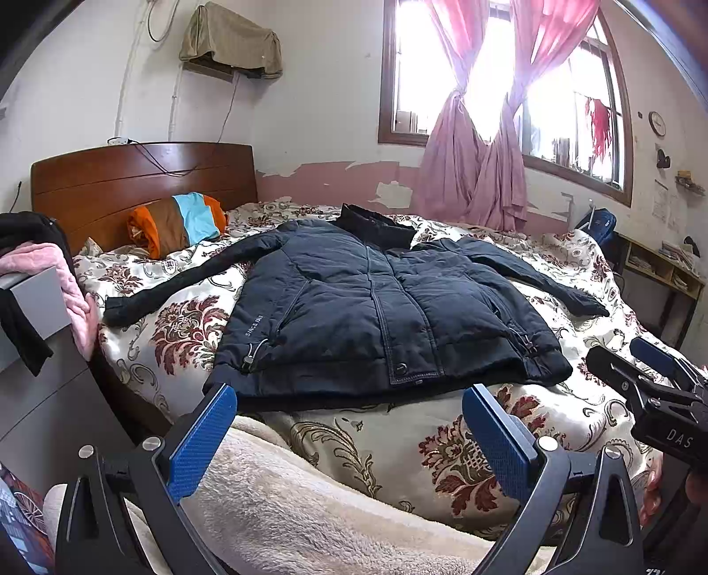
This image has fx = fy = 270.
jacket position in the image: (x=376, y=305)
